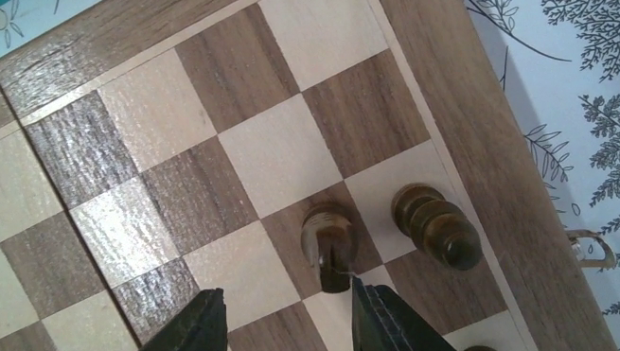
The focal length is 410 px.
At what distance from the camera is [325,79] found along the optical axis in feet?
0.41

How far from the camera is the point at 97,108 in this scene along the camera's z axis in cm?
12.8

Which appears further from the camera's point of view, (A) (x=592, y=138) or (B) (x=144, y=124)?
(A) (x=592, y=138)

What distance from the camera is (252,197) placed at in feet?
0.43

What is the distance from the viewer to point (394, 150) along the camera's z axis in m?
0.13

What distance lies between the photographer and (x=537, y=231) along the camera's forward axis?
13.1cm

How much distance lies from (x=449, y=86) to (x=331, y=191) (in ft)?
0.16

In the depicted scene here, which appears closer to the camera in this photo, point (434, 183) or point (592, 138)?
point (434, 183)

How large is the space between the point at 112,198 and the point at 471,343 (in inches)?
5.06

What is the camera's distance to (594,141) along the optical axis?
0.15 meters

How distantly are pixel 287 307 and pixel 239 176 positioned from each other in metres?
0.05

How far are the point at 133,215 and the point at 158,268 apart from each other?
20 mm

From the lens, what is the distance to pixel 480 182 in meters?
0.13

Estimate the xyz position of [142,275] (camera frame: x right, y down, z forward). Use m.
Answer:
(-0.057, 0.034, 0.136)

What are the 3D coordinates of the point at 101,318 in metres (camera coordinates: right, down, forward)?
(-0.073, 0.050, 0.139)

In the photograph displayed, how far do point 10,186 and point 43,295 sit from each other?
40 millimetres

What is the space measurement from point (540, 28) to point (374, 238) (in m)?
0.10

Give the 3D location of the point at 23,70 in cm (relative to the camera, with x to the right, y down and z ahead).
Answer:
(-9.4, -3.4, 12.7)

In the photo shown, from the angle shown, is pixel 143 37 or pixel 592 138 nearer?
pixel 143 37

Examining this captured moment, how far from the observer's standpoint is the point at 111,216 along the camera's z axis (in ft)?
0.44

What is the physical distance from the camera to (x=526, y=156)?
0.13m
